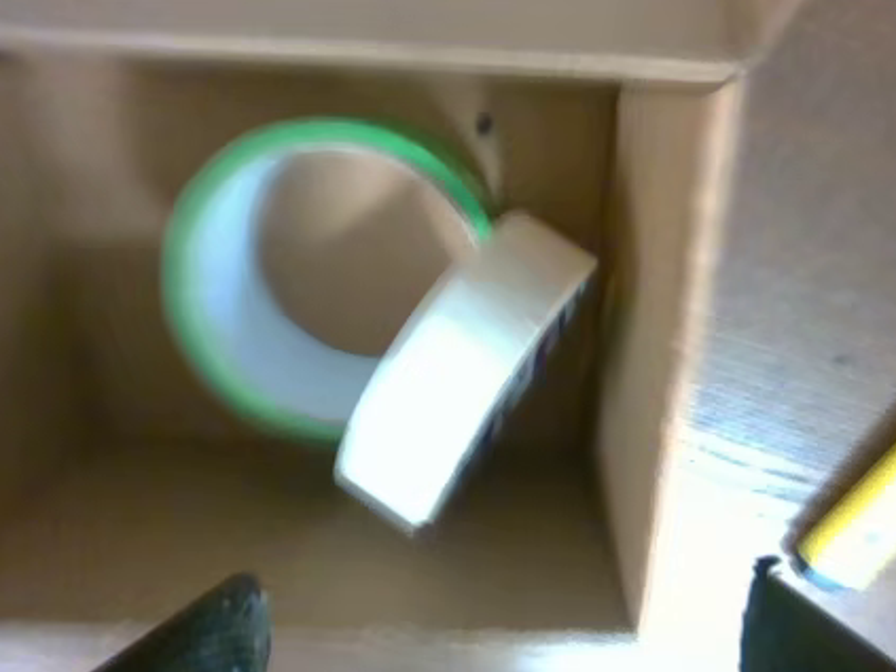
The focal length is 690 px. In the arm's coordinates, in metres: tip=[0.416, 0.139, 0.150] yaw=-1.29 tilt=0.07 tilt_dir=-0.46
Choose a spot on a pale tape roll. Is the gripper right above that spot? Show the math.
Pale tape roll: at (477, 338)
Going straight down, the gripper lands at: (492, 387)
Offset right in the image ~ -0.003 m
Offset up in the image ~ 0.010 m
Image right, in the arm's axes = (cos(yaw), sin(yaw)) = (cos(-1.29), sin(-1.29)) = (0.277, -0.961)
Image up, in the arm's axes = (-sin(yaw), cos(yaw)) = (0.961, 0.277)
Move = offset right * image right + offset up * image up = -0.003 * (0.277, -0.961) + 0.010 * (0.961, 0.277) = (0.009, 0.006) m
New position = tip + move = (0.416, 0.139) + (0.009, 0.006) = (0.425, 0.145) m
Length of the move = sqrt(0.009**2 + 0.006**2) = 0.011 m
Lined up (within 0.02 m)? 0.011 < 0.02, so yes
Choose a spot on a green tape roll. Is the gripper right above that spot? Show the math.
Green tape roll: at (289, 380)
Going straight down, the gripper lands at: (492, 387)
Offset right in the image ~ -0.063 m
Offset up in the image ~ -0.019 m
Image right, in the arm's axes = (cos(yaw), sin(yaw)) = (cos(-1.29), sin(-1.29)) = (0.277, -0.961)
Image up, in the arm's axes = (-sin(yaw), cos(yaw)) = (0.961, 0.277)
Move = offset right * image right + offset up * image up = -0.063 * (0.277, -0.961) + (-0.019) * (0.961, 0.277) = (-0.036, 0.055) m
New position = tip + move = (0.416, 0.139) + (-0.036, 0.055) = (0.380, 0.194) m
Length of the move = sqrt((-0.036)**2 + 0.055**2) = 0.066 m
Lined up (within 0.02 m)? 0.066 >= 0.02, so no
